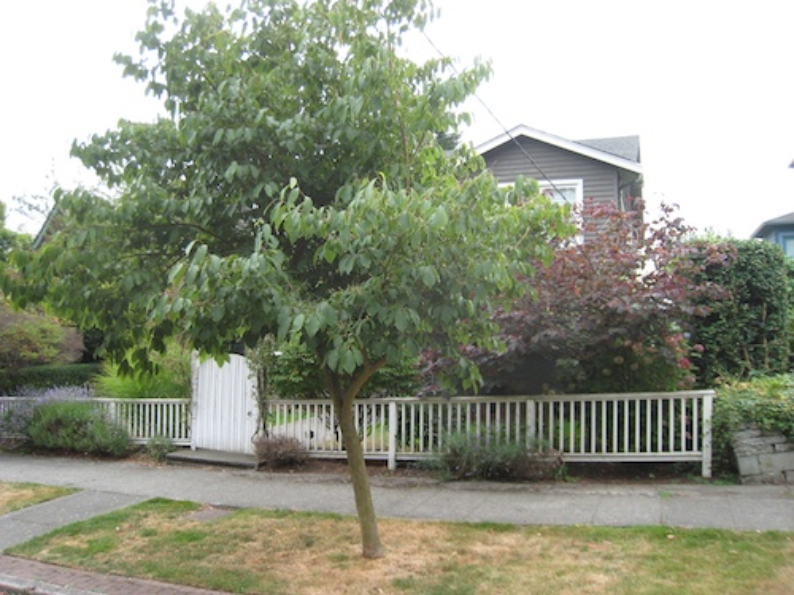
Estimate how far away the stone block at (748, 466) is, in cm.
767.6
